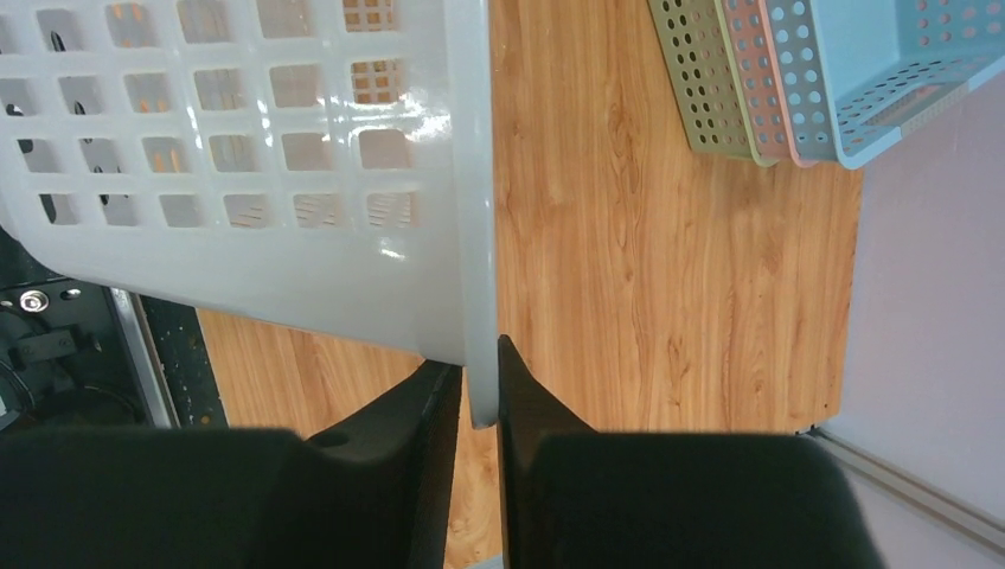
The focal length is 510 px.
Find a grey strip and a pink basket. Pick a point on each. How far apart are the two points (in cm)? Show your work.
Grey strip: pixel (145, 358), depth ~ 35.5 cm
Pink basket: pixel (776, 139), depth ~ 39.2 cm
Difference across the image ~ 49.2 cm
Depth difference = 39.2 - 35.5 = 3.7 cm
Distance = sqrt(difference across the image**2 + depth difference**2) = sqrt(49.2**2 + 3.7**2) = 49.3 cm
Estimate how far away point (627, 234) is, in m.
0.486
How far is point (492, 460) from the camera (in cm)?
48.5
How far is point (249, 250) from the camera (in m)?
0.128
